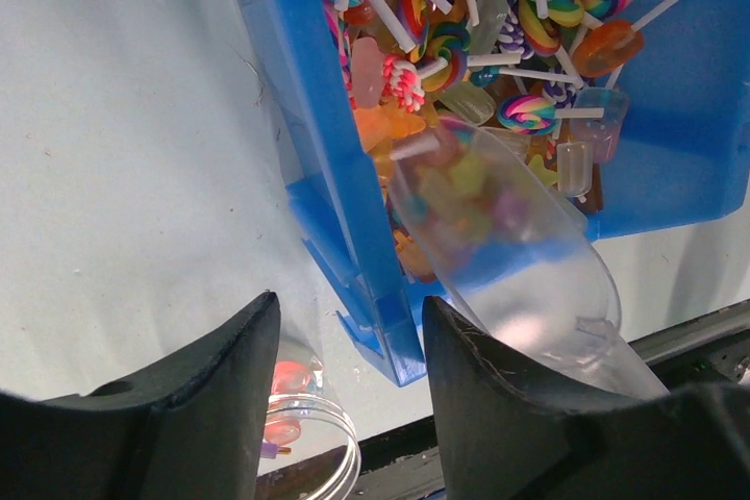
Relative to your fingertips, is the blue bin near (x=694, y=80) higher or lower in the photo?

higher

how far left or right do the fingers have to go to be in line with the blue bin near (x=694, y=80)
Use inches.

right by 4.9

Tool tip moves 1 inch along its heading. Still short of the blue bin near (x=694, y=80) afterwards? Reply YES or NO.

YES

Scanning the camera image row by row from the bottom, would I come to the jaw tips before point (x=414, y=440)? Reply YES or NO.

NO

